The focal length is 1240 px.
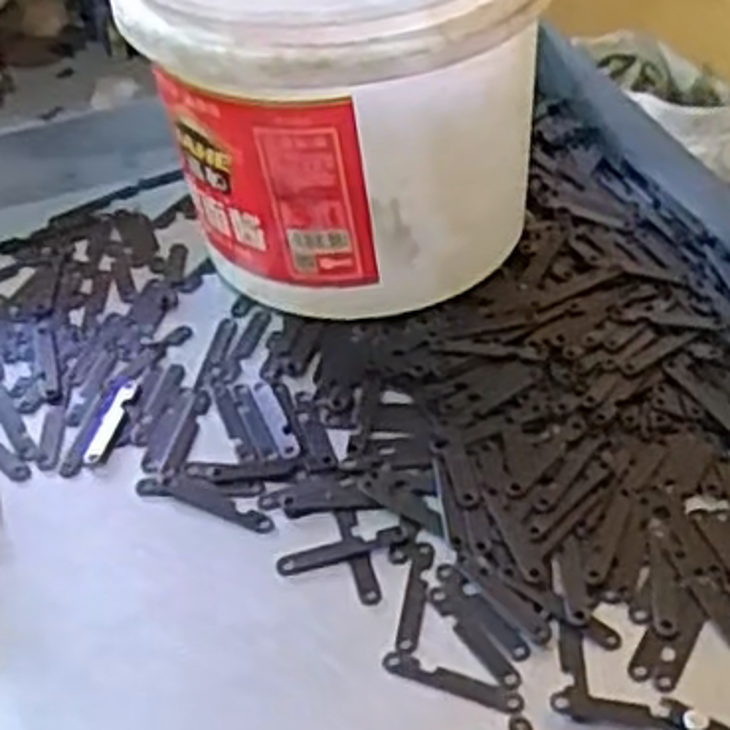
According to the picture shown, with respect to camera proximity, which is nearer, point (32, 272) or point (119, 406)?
point (119, 406)

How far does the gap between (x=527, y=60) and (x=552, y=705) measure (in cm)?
26.8

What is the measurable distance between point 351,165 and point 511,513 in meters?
0.158

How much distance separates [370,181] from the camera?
527 millimetres

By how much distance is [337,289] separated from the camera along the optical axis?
1.883 feet

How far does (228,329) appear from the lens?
22.91 inches

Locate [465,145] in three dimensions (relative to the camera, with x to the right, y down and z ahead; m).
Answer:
(0.043, -0.092, 0.524)

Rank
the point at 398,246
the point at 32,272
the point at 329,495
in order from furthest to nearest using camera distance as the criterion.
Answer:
the point at 32,272
the point at 398,246
the point at 329,495

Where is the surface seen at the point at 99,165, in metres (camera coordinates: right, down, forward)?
(-0.144, -0.109, 0.693)

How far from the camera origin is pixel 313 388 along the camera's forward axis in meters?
0.550

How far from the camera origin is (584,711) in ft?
1.358

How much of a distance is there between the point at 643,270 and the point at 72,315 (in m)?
0.273

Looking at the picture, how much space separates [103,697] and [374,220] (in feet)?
0.754

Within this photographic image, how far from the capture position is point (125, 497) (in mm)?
508

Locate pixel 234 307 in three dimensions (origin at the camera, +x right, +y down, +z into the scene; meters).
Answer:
(-0.061, -0.027, 0.593)

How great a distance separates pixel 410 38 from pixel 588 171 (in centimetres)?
21.3

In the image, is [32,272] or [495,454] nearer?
[495,454]

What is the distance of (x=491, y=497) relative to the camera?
492mm

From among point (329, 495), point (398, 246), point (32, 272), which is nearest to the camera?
point (329, 495)

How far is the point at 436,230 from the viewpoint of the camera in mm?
551

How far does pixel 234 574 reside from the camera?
1.546ft

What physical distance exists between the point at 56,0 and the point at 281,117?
2100mm
